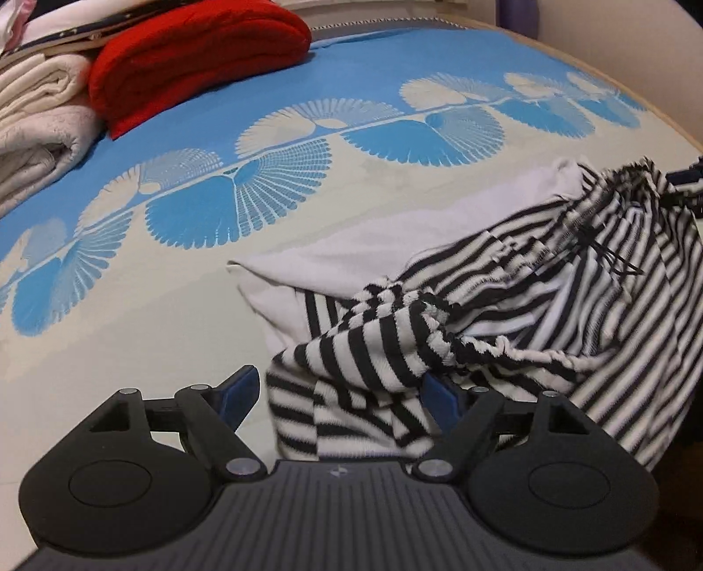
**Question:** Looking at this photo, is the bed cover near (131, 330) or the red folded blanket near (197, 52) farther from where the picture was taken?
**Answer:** the red folded blanket

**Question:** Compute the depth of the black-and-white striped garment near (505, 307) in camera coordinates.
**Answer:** roughly 21.1cm

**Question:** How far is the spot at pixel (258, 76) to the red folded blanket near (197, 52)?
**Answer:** roughly 17.9cm

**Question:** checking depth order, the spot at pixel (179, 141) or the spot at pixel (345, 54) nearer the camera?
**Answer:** the spot at pixel (179, 141)

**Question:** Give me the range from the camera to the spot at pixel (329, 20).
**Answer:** roughly 100.4cm

